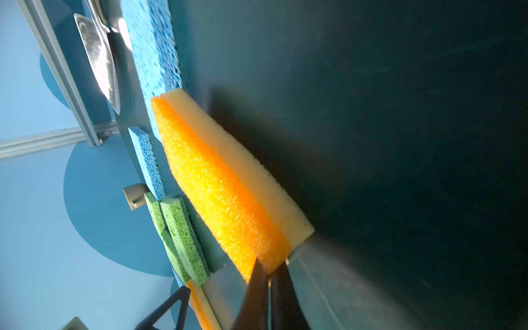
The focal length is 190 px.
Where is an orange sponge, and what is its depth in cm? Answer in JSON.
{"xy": [253, 218], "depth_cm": 7.9}
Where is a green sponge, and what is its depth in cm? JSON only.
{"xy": [173, 204], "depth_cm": 25.4}
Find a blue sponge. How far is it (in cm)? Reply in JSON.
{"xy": [138, 134], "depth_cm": 31.1}
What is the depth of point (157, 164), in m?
0.331
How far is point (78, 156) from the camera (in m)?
0.629
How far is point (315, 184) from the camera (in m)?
0.080
